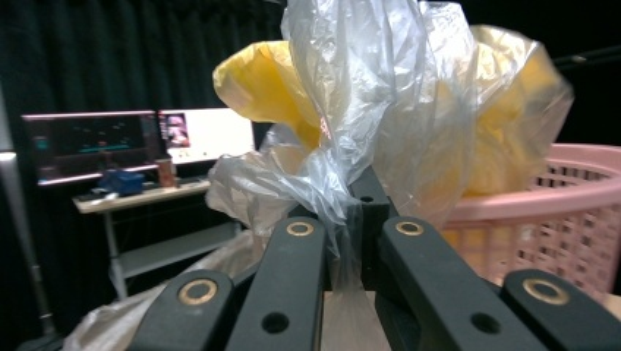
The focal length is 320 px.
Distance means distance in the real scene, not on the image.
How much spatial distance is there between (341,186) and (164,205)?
6.879 ft

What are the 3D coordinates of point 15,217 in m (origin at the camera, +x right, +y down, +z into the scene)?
(-1.456, 0.204, 1.556)

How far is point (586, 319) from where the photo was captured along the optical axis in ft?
0.165

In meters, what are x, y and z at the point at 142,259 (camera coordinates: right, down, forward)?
(-0.960, 0.480, 1.808)

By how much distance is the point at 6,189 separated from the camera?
1533 millimetres

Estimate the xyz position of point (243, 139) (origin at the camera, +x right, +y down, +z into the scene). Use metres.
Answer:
(-0.459, -0.249, 2.187)

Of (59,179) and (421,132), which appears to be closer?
(421,132)

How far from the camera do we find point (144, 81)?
6.305 ft

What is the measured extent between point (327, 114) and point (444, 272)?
0.070 meters

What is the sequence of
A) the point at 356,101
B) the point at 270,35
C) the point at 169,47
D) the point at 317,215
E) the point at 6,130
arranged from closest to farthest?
the point at 317,215 → the point at 356,101 → the point at 6,130 → the point at 169,47 → the point at 270,35

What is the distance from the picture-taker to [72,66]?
5.520 feet

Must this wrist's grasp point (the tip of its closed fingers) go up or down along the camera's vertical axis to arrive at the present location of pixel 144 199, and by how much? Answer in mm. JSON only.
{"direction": "down", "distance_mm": 102}

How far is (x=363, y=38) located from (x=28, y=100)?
2051 millimetres

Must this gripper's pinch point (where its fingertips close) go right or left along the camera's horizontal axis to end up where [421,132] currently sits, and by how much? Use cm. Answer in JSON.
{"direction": "right", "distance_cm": 3.5}

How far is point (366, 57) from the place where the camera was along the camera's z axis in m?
0.119

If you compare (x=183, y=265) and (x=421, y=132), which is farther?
(x=183, y=265)

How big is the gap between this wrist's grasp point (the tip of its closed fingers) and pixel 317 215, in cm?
2.5

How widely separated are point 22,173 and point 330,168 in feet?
6.597

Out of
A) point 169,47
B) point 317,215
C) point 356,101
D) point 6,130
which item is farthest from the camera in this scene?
point 169,47

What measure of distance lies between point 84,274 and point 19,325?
1.074 ft

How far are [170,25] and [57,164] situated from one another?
42.94 inches

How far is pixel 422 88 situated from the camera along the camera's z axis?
0.128 meters

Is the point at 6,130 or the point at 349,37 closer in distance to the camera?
the point at 349,37

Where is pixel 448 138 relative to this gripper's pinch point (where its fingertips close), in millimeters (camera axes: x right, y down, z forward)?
(52, -24, 27)

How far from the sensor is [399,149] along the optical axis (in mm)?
125

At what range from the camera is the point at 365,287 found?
90mm

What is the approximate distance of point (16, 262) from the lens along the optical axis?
1.568 metres
